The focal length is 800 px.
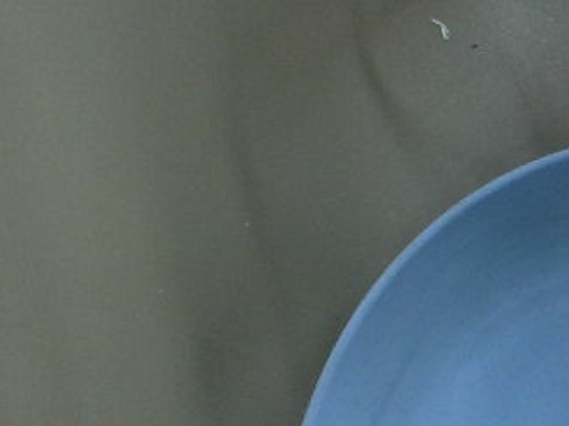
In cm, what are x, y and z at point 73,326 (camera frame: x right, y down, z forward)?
(-5.6, 3.0, 21.3)

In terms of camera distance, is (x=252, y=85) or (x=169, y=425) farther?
(x=252, y=85)

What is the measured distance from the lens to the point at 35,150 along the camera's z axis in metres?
0.224

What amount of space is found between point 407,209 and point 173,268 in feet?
0.230

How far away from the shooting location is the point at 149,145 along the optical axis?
229mm

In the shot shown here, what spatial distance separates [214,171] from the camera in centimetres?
23.0

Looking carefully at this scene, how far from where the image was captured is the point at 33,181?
0.222 metres

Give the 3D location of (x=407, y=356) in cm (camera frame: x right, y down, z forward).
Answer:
(3.2, 3.8, 21.1)

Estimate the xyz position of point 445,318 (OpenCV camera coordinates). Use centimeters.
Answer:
(4.4, 2.9, 21.8)

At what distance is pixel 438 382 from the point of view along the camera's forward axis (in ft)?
0.715

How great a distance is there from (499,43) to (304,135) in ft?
0.231

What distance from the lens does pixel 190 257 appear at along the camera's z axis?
0.728ft

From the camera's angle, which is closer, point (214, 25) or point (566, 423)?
point (566, 423)

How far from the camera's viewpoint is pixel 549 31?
0.256 metres

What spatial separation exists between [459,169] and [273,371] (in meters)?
0.082

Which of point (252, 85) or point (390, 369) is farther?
point (252, 85)

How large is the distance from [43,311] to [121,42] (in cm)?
8.2

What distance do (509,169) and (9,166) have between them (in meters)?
0.146

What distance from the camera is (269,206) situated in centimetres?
22.9

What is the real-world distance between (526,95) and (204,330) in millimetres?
122

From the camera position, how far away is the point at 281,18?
24.6cm
